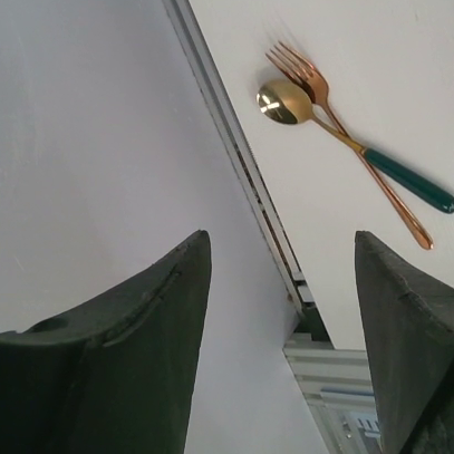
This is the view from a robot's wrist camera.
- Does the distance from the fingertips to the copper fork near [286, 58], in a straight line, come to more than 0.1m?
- yes
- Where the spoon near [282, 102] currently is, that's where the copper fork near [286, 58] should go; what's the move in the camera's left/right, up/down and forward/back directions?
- 0.003m to the left, 0.037m down, 0.004m back
